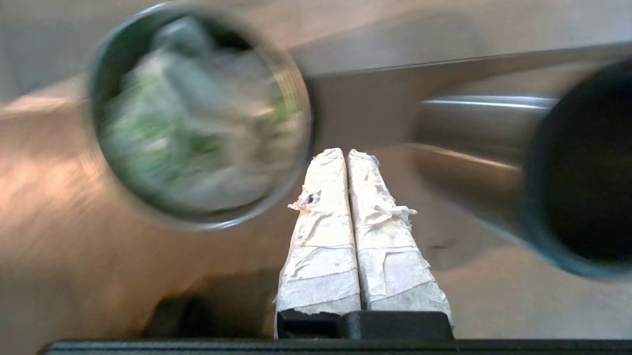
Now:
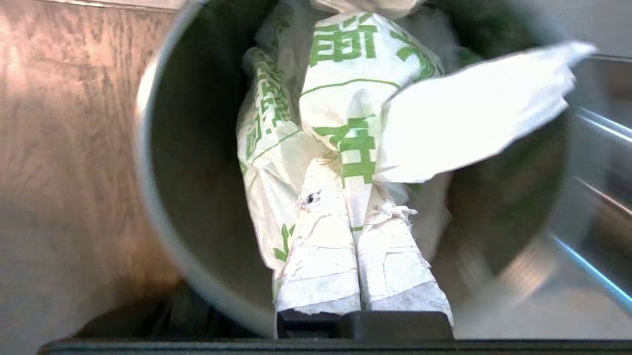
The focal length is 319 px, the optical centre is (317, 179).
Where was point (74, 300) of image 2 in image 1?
out of view
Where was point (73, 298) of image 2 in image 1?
out of view
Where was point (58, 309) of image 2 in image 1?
out of view
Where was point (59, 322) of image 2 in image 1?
out of view
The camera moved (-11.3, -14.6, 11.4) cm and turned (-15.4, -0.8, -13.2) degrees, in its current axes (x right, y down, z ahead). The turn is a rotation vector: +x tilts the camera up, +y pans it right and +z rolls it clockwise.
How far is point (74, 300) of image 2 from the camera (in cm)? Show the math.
In image 1: out of view, so can't triangulate
Depth by eye ≈ 61.1 cm
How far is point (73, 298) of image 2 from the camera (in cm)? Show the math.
In image 1: out of view, so can't triangulate
Depth by eye ≈ 60.9 cm
